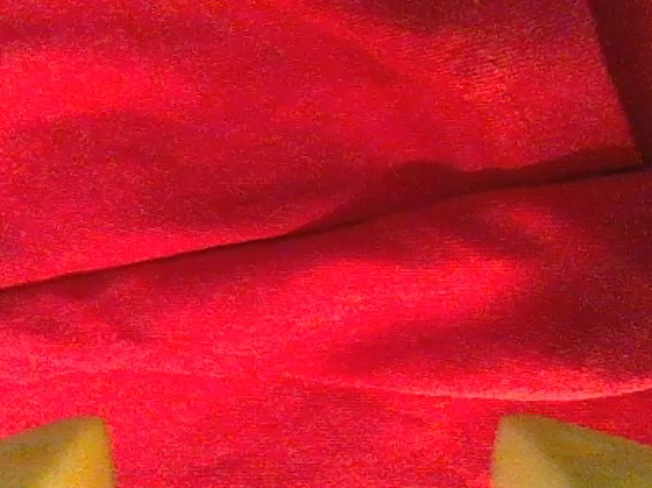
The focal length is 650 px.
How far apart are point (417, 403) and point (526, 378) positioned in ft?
0.136

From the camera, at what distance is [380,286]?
0.389ft

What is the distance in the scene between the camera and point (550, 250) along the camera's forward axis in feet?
0.345

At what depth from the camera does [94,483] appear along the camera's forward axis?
0.288 feet

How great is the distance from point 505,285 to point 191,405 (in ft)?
0.314

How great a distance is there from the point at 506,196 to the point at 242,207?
0.055 m

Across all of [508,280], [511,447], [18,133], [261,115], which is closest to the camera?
[511,447]

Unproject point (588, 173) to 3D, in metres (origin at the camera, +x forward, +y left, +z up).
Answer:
(0.107, -0.043, 0.012)

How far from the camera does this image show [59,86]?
14.4cm

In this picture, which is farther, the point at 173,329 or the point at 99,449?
the point at 173,329

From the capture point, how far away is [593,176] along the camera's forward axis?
105 mm

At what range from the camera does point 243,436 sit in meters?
0.167

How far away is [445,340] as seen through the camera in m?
0.117

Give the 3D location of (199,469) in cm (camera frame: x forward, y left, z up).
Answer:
(17.4, 3.4, -6.0)

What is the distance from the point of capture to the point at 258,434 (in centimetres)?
16.5

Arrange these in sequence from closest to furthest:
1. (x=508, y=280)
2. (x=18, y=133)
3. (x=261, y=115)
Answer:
(x=508, y=280) → (x=261, y=115) → (x=18, y=133)

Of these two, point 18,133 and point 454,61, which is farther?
point 18,133

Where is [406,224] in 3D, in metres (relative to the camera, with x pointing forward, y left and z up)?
(0.117, -0.014, 0.004)

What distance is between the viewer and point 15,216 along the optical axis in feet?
0.531

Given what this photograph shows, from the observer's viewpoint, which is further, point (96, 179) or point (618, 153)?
point (96, 179)

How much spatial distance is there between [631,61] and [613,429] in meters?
0.068

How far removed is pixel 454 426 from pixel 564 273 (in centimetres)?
5.4
